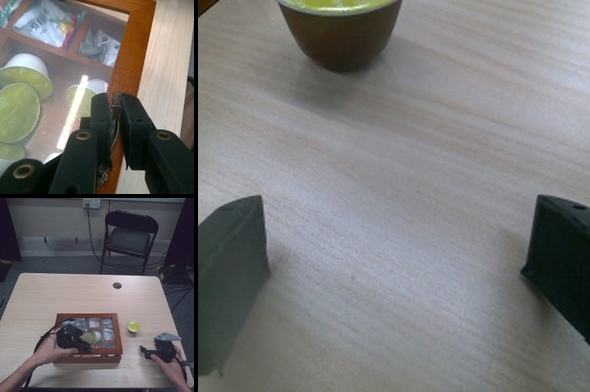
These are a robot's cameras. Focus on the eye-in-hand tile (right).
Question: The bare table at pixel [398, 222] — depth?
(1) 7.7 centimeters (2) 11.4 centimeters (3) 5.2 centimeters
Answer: (2)

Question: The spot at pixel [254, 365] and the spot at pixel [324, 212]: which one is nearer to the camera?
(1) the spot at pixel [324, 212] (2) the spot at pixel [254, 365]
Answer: (2)

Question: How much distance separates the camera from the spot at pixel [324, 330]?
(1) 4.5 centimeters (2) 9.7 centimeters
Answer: (2)

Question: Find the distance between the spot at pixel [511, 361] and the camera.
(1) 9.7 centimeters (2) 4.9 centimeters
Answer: (1)

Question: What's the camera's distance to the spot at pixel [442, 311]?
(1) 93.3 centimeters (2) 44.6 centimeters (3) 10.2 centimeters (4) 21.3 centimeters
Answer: (3)

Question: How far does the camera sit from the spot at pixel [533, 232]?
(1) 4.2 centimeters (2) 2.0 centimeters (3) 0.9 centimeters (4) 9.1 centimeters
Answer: (4)

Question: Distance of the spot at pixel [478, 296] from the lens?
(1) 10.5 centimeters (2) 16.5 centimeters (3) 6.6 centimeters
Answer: (1)

